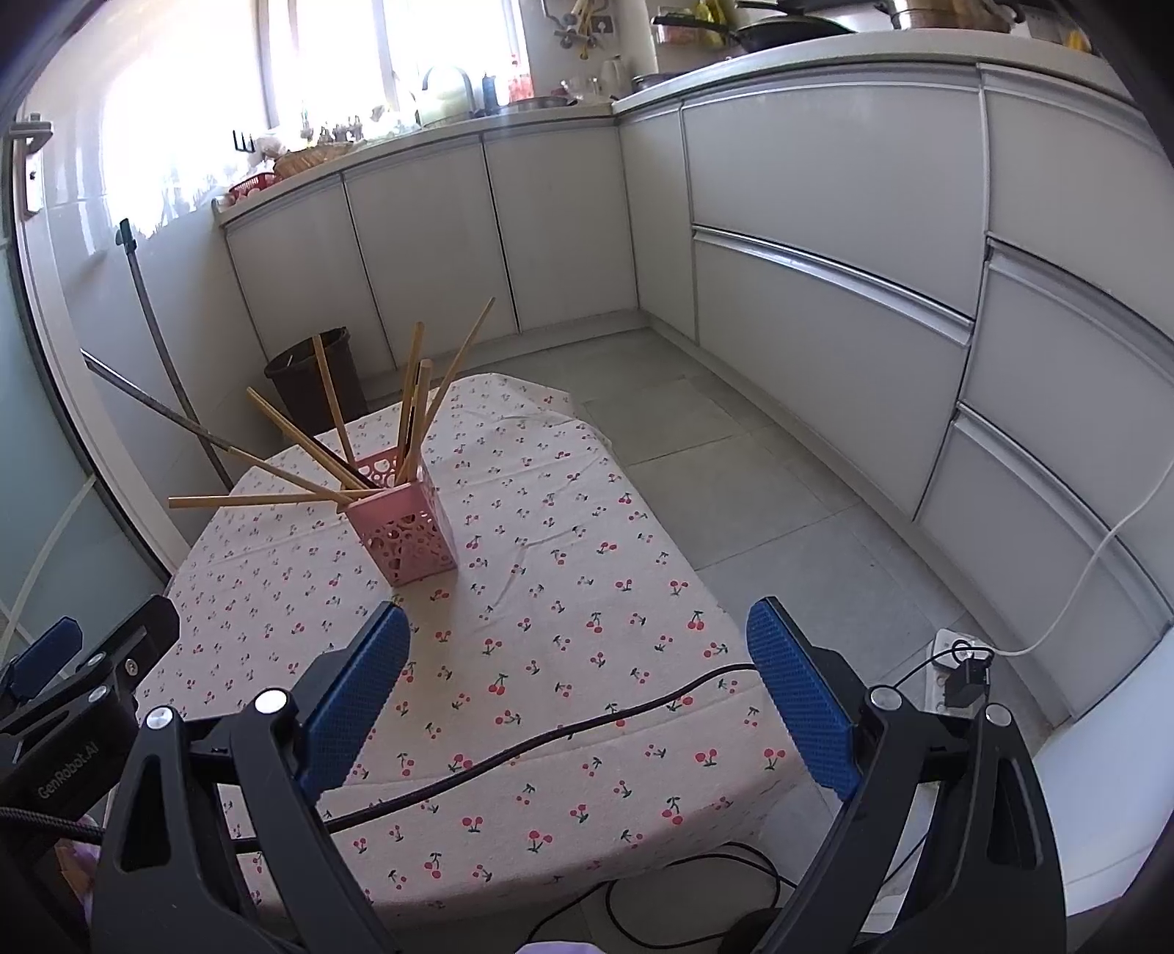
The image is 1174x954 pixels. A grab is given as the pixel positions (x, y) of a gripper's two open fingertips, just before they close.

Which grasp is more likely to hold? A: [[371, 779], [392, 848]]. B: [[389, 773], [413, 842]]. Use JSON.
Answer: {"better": "A", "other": "slips"}

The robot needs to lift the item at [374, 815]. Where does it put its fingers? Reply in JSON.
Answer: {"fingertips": [[370, 786], [382, 844]]}

